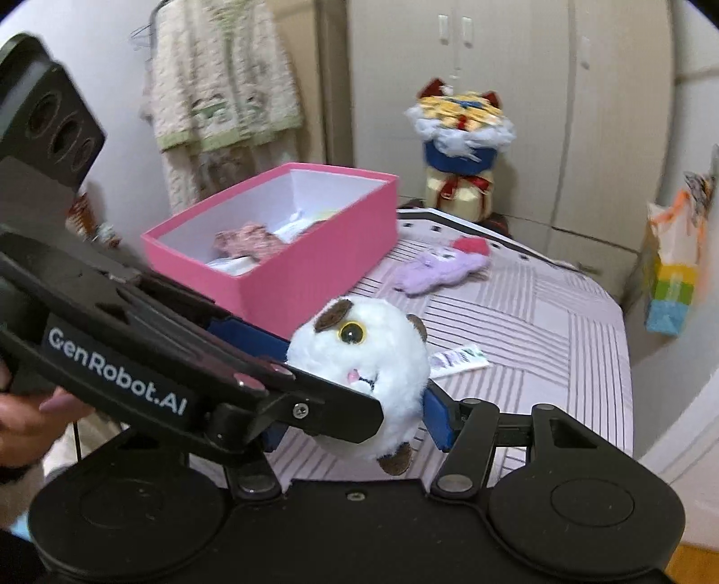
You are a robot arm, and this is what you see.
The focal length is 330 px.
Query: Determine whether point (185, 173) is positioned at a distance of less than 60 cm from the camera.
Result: No.
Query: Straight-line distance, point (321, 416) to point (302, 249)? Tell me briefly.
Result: ~23.2 cm
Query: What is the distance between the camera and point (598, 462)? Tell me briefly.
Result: The depth is 5.2 cm.
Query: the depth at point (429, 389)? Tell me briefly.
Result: Close to 12.7 cm.
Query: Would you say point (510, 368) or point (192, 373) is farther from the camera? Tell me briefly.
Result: Point (510, 368), by depth.
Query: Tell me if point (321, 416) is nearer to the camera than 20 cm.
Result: Yes.
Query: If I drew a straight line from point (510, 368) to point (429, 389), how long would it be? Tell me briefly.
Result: About 23.0 cm apart.
